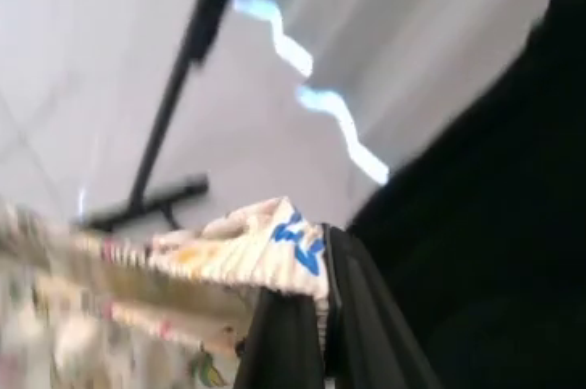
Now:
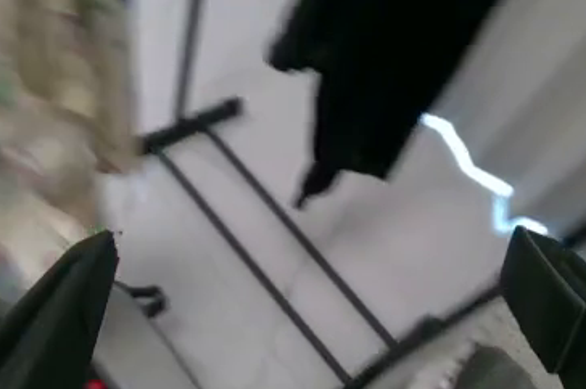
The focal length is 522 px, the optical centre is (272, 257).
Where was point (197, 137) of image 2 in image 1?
[152, 216]
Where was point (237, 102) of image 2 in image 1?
[205, 183]
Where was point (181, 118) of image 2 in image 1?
[140, 199]
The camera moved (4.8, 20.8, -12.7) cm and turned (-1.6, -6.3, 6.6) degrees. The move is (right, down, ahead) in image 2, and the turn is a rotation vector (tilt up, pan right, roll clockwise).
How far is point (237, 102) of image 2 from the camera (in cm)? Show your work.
In image 1: (205, 183)
Lens distortion: small
Without the rotation = (205, 183) rotated by (1.6, 6.3, -6.6) degrees = (254, 174)
Shift in y = 174 - 102 = 72 px
Pixels from centre = 174 - 257 = -83 px
Depth = (focal length · move down - pixels from centre · move ahead) / shift = (522 · 20.8 - (-83) · (-12.7)) / 72 = (10857.6 - 1054.1) / 72 = 9803.5 / 72 = 136.2 cm
